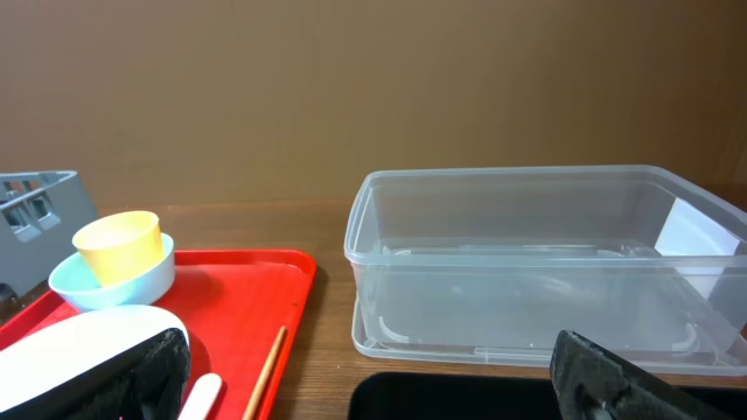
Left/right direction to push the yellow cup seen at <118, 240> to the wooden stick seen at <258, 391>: right.
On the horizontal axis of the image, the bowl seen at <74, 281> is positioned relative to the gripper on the left.
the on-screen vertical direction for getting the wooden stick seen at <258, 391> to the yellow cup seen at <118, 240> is up
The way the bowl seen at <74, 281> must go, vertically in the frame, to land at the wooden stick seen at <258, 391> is down.
